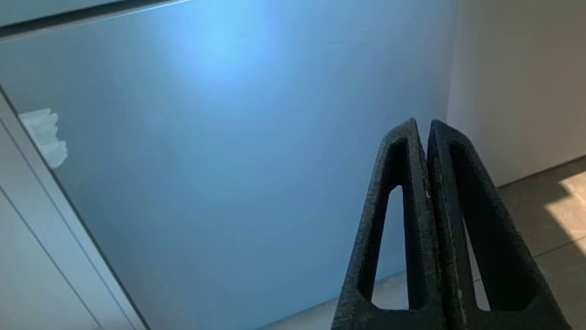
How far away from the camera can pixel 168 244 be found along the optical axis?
0.987 metres

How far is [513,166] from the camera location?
4.170 feet

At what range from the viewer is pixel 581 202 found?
1.357 m

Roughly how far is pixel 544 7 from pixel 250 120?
0.569 meters

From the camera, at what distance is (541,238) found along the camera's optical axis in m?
1.302

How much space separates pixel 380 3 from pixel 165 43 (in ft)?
0.961

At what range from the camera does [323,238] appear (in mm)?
1102

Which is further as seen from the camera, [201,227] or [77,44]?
[201,227]

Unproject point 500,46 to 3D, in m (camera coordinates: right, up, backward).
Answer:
(0.380, 0.219, -1.014)

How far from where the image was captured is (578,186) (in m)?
1.394

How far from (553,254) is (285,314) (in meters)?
0.623

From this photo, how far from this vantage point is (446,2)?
830 mm

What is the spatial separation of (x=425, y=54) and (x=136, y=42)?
1.382 ft

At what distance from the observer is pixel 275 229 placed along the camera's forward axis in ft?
3.429

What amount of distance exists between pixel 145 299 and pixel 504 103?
2.529 ft

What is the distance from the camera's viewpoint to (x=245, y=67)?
2.629ft

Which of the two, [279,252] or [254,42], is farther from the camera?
[279,252]

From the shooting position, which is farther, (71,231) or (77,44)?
(71,231)

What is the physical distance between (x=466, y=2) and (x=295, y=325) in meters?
0.751

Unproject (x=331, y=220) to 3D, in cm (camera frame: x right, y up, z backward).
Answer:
(7.5, -10.0, -107.5)

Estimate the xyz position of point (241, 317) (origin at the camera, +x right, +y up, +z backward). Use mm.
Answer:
(-97, -303, -1193)
